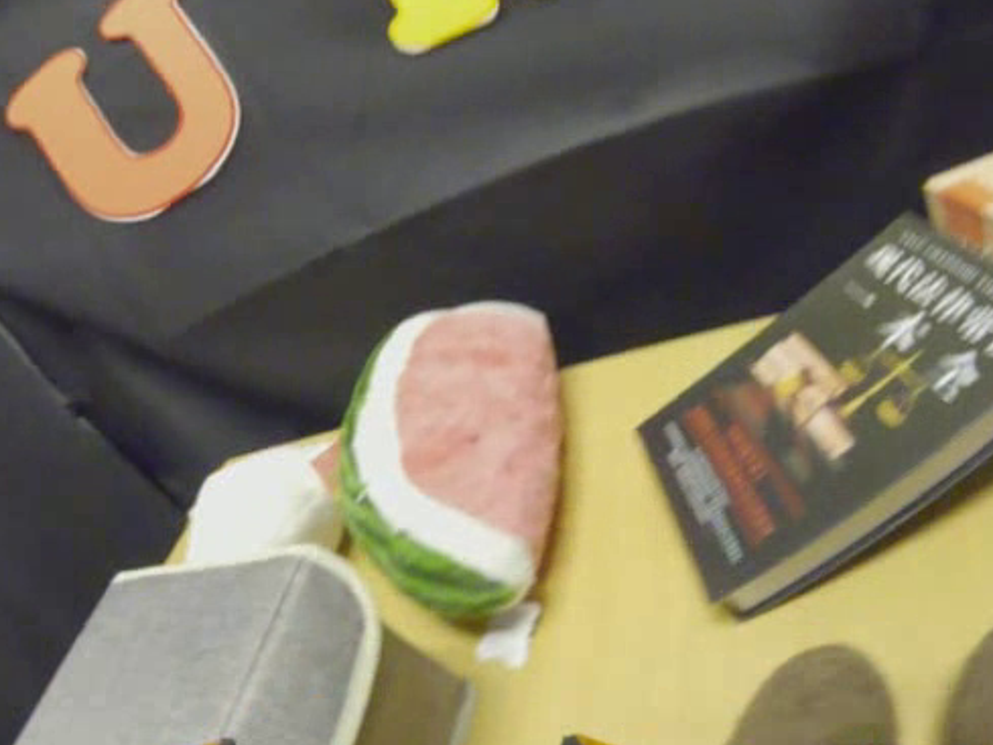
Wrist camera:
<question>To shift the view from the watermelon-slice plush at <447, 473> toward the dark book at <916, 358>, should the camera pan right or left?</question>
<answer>right</answer>
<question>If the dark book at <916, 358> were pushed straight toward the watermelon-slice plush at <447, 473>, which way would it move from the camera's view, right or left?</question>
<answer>left</answer>
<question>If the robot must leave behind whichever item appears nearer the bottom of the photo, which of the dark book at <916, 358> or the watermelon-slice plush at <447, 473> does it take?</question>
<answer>the dark book</answer>
